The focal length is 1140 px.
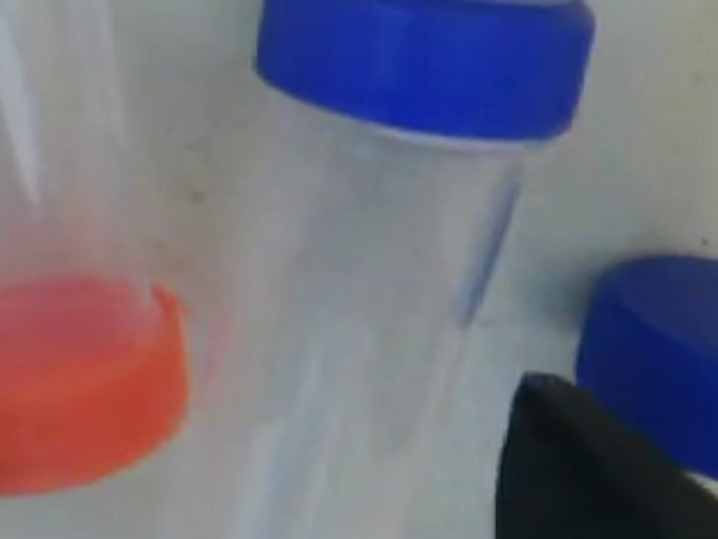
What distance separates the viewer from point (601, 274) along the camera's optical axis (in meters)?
0.155

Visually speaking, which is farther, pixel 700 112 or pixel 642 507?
pixel 700 112

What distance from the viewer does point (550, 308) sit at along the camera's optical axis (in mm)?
156

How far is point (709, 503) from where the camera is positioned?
0.319 feet

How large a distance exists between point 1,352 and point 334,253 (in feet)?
0.152

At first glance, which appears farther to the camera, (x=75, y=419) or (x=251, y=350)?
(x=251, y=350)

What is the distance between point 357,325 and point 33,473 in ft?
0.171

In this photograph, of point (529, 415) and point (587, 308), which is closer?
point (529, 415)

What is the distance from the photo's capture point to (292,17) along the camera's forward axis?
124mm

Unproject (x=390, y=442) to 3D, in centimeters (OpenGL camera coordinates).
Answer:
(0.4, -2.3, -16.0)

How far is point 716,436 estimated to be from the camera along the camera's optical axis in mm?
135

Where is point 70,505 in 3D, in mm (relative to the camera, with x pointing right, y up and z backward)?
(-40, -33, -158)

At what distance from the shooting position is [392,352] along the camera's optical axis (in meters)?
0.155

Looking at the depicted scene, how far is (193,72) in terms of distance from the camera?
5.43 inches

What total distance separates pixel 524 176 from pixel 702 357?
0.031m

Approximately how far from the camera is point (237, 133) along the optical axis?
5.57 inches

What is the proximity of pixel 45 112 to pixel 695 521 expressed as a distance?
8.6 centimetres

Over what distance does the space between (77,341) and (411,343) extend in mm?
48

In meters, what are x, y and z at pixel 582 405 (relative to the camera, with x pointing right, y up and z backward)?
(0.021, -0.013, -0.114)

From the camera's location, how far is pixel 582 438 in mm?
106

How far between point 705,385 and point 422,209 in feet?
0.126
